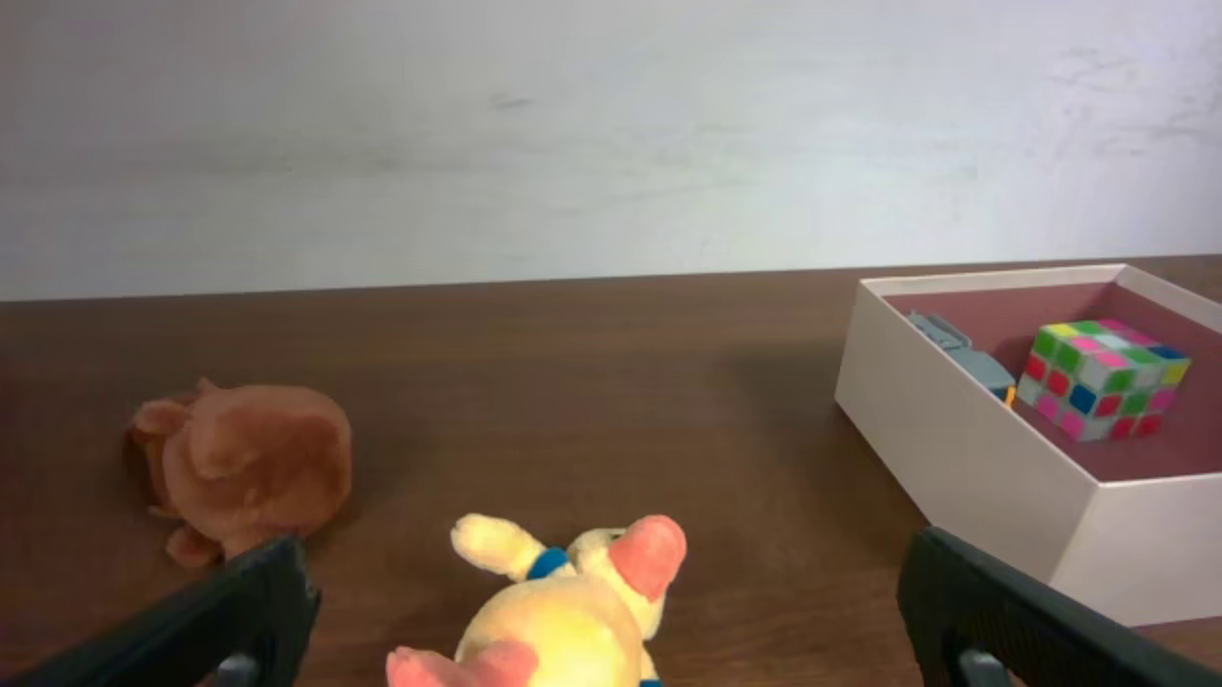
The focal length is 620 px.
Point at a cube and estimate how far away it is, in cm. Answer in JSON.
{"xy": [1100, 380], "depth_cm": 36.5}
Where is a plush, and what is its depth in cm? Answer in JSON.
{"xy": [249, 445], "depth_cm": 29.0}
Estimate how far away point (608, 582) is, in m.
0.245
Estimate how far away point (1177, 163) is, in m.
0.616
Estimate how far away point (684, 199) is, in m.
0.582
